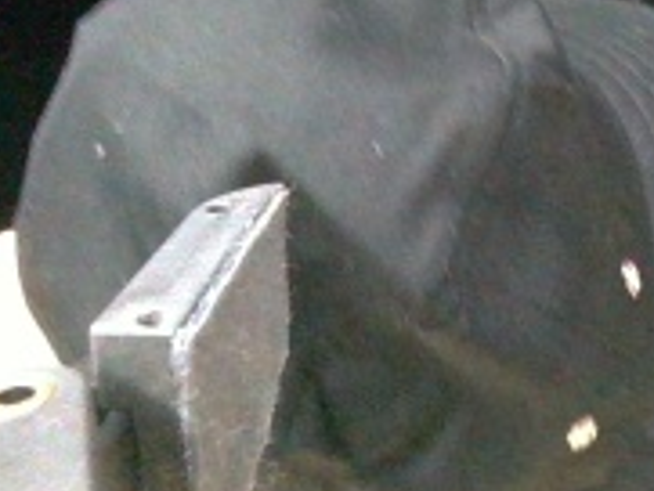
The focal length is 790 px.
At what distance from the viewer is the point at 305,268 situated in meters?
0.172

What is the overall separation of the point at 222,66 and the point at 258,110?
0.015 metres

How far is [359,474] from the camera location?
0.195 meters

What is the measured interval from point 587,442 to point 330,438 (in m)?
0.062

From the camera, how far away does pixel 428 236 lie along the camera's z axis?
0.165m

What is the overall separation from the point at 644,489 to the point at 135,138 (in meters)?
0.155

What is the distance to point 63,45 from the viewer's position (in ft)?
3.496

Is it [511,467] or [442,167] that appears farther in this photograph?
[511,467]

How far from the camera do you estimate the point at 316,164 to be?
166 mm

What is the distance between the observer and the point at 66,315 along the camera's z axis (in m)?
0.213

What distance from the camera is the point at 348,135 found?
0.543 feet

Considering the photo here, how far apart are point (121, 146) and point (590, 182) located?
0.111 m

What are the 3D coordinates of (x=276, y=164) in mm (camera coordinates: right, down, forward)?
(-10, -17, 168)

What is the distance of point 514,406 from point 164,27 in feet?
0.390

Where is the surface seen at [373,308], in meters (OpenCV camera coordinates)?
(0.011, 0.013, 0.170)

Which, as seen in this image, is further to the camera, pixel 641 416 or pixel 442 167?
pixel 641 416

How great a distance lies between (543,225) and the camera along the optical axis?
0.576 ft

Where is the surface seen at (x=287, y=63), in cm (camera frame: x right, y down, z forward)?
(-0.8, -4.0, 17.0)

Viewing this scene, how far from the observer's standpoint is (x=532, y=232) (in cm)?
17.4
